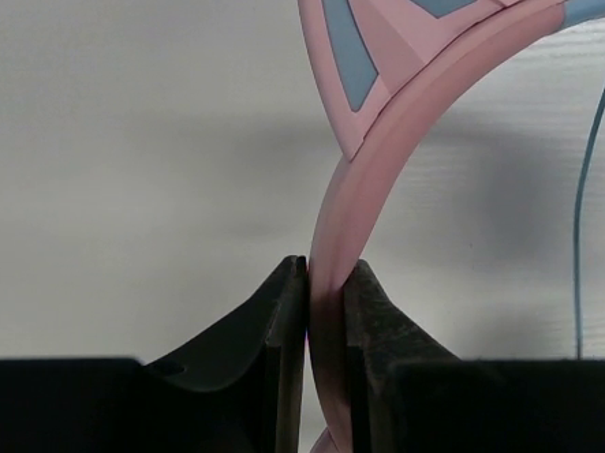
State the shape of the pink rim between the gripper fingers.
The pink rim is curved like an arc.
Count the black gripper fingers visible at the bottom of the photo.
There are two black gripper fingers.
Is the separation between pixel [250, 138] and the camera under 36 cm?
Yes.
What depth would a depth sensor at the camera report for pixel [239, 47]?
26.4 cm.
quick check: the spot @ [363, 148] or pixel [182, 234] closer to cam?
The spot @ [363, 148].
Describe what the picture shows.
A black two-fingered gripper is holding the curved pink rim of an object with blue-grey panels, above a plain pale grey surface.
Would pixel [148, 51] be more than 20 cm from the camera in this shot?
Yes.
